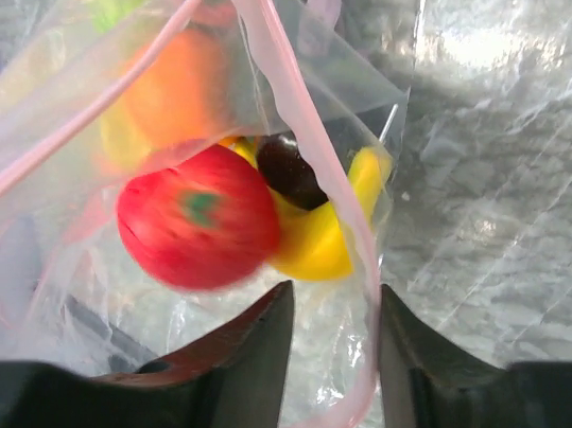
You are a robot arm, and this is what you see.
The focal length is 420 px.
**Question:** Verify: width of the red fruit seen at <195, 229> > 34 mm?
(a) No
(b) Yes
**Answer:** b

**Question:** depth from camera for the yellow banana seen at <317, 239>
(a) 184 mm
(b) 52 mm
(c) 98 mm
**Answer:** a

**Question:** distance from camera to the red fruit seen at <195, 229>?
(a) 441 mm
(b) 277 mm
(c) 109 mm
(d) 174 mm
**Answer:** d

